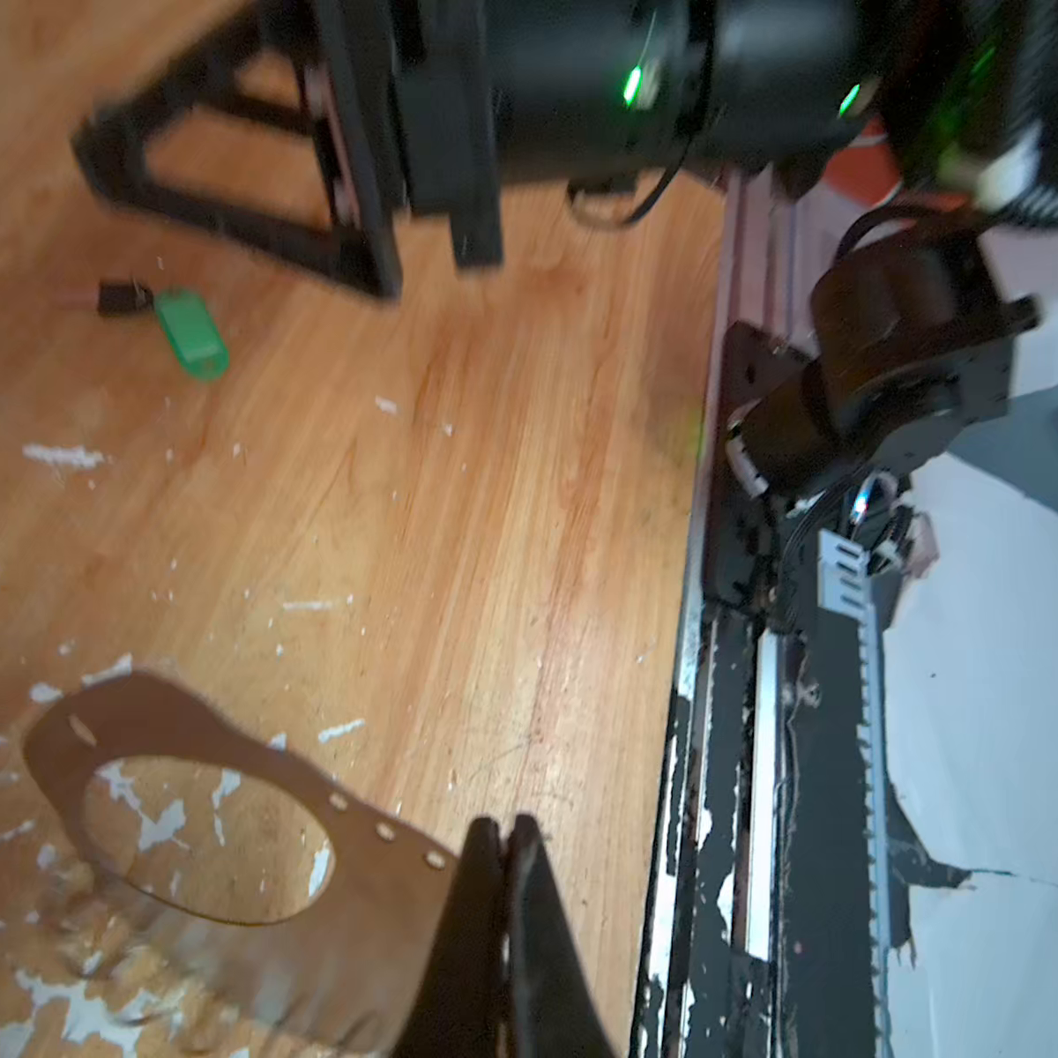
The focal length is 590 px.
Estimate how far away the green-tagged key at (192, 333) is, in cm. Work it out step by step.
True span ≈ 4.7 cm
Edges: (170, 290), (215, 378)
Apparent span = √((215 − 170)² + (378 − 290)²) = 99 px
Depth = focal length × true span / apparent span = 590 × 4.7 / 99 = 28.0 cm
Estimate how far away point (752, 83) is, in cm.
15.2
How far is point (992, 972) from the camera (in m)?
0.299
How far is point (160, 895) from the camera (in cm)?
20.8
